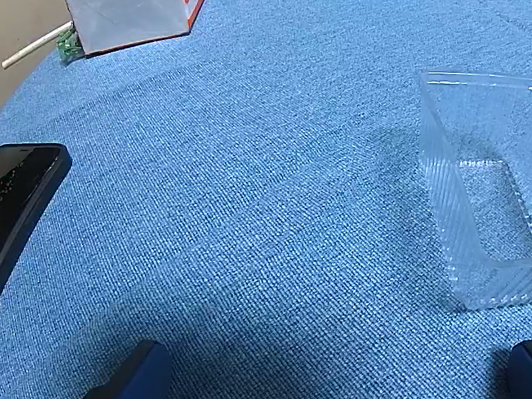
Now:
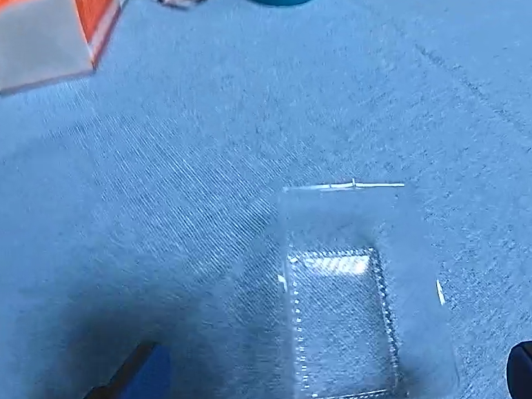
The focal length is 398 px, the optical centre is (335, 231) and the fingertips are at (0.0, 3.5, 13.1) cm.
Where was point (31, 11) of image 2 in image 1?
out of view
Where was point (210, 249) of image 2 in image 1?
[336, 157]
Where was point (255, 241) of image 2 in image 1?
[384, 150]
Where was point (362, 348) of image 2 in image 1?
[510, 249]
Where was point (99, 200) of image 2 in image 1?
[205, 124]
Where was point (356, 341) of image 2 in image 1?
[503, 242]
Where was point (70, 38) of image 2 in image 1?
out of view
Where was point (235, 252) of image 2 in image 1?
[364, 159]
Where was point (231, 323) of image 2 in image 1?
[366, 223]
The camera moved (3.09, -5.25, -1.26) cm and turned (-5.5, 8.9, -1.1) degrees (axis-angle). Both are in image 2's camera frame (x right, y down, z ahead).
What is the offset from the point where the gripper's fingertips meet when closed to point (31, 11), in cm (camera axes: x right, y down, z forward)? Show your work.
In image 1: out of view, so can't triangulate
Depth by eye ≈ 15.5 cm
Right of the camera ≈ -18.0 cm
Down from the camera ≈ -13.0 cm
From the fingertips = (right, down, depth) − fingertips = (-18.0, -13.0, 15.5) − (0.0, 3.5, 13.1) = (-18.0, -16.5, 2.4) cm
Between the fingers? no
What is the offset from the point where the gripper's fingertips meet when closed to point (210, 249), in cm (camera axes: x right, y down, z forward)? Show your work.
In image 1: (336, 157)
Lens distortion: small
Without the rotation = (336, 157) rotated by (5.5, -8.9, 1.1) degrees = (275, 115)
Parallax in y = 115 − 249 = -134 px
Pixels from centre = 115 − 231 = -116 px
Depth = (focal length × move down − pixels from centre × move ahead) ÷ parallax = (398 × (-5.25) − (-116) × (-1.26)) ÷ (-134) = (-2089.5 − 146.16) ÷ (-134) = -2235.66 ÷ (-134) = 16.7 cm
Right of the camera ≈ -5.5 cm
Down from the camera ≈ 0.8 cm
From the fingertips = (right, down, depth) − fingertips = (-5.5, 0.8, 16.7) − (0.0, 3.5, 13.1) = (-5.5, -2.7, 3.6) cm
Between the fingers? no
